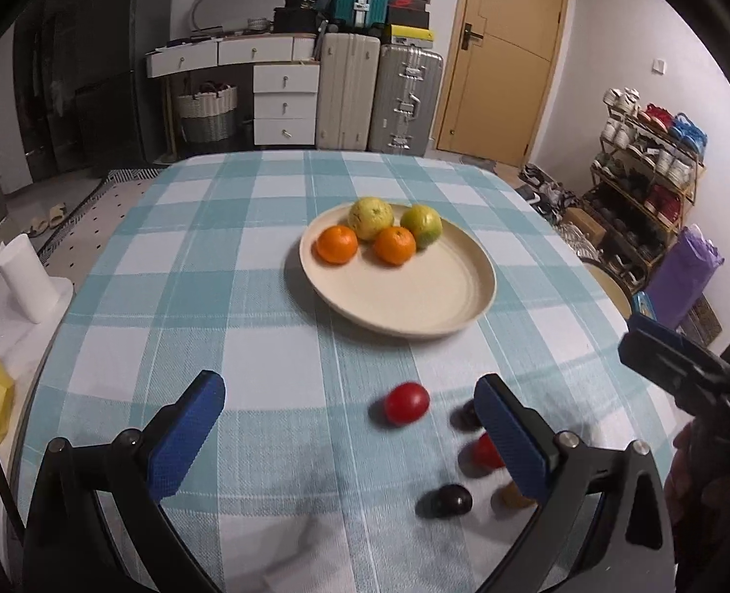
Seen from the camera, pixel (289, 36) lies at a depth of 105.4 centimetres.
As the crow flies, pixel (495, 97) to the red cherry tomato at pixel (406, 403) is 245.0 centimetres.
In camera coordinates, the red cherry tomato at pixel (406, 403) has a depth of 18.6 centimetres.
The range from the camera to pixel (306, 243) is 29.1 centimetres.
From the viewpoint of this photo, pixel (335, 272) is 29.3 centimetres away.
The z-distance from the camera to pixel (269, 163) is 47.2 centimetres.
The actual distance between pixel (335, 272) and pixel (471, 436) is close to 19.4 centimetres.
